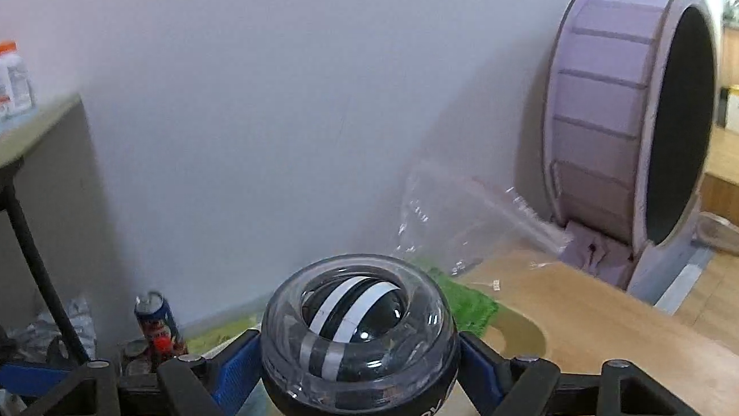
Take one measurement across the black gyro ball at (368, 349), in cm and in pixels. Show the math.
True span ≈ 6.2 cm
Edge pixels: (261, 360), (458, 340)
Span in pixels = sqrt((458 - 261)^2 + (360 - 340)^2) = 198 px
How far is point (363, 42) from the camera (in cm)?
77.5
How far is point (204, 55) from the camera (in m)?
0.637
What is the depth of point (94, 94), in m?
0.564
